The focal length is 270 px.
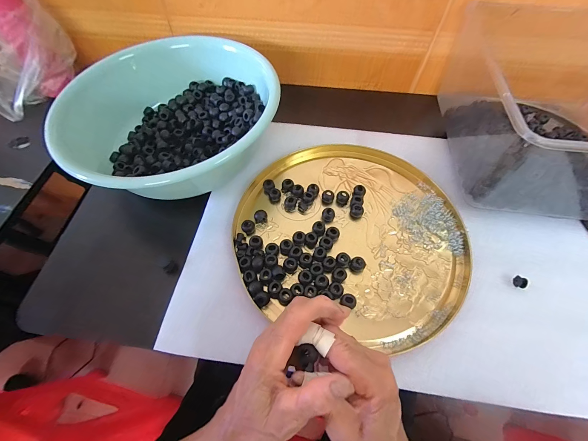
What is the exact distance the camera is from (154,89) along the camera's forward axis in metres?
0.445

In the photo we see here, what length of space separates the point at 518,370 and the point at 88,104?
623mm

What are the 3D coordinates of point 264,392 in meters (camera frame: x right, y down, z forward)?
(-0.022, 0.128, 0.198)

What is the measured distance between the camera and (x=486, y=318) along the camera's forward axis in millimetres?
318

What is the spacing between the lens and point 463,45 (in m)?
0.453

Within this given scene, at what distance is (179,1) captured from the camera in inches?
17.74

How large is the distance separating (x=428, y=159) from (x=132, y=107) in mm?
485

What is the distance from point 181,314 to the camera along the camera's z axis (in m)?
0.310

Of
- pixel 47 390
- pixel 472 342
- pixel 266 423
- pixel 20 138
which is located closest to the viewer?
pixel 266 423

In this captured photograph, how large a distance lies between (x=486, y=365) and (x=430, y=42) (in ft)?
1.584

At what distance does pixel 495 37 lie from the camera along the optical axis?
17.34 inches

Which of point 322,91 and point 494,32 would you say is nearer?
point 494,32

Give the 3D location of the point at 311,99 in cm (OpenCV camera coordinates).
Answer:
(3.6, -25.7, 57.7)

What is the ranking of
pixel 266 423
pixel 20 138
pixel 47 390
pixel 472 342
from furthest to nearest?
1. pixel 47 390
2. pixel 20 138
3. pixel 472 342
4. pixel 266 423

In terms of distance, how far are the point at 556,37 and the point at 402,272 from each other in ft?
1.544

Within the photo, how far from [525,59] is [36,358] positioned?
1.554m

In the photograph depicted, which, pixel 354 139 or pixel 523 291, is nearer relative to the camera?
pixel 523 291

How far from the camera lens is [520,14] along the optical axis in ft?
1.368

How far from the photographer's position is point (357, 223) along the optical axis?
36.7 cm

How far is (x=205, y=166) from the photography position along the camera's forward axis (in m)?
0.303

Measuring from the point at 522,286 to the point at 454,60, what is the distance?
0.382 meters

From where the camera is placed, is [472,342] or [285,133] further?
[285,133]

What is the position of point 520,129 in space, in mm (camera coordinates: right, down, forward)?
(220, -88, 267)
